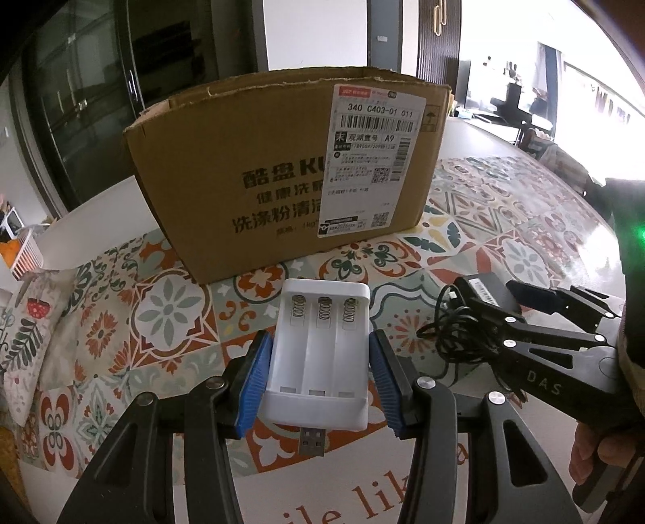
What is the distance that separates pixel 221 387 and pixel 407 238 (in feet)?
0.730

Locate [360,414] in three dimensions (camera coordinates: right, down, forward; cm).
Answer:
(1.8, 6.0, 9.3)

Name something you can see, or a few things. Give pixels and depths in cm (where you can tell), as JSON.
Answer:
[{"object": "open cardboard box", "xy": [290, 169], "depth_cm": 15.5}, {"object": "white three-slot battery charger", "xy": [320, 354], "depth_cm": 11.4}, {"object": "adapter", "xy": [481, 288], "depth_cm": 15.7}, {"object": "patterned cloth bag", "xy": [28, 343]}]

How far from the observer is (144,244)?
0.846ft

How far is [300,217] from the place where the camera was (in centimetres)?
19.0

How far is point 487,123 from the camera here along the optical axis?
2.095m

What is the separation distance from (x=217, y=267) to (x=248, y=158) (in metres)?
0.099

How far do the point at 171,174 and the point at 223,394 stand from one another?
13.1cm

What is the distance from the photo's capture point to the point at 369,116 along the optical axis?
0.140 m

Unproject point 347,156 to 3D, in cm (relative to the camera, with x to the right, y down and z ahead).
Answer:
(2.0, -8.3, 16.1)

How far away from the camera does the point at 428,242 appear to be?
0.237 metres

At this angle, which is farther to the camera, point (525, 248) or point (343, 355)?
point (525, 248)

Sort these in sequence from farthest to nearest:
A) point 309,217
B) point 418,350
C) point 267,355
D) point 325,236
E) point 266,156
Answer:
point 325,236 → point 309,217 → point 418,350 → point 266,156 → point 267,355

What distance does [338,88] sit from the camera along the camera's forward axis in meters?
0.120

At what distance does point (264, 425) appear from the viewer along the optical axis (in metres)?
0.136

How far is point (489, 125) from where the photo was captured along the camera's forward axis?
2113mm

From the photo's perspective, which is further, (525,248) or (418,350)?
(525,248)

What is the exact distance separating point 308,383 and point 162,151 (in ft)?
0.497
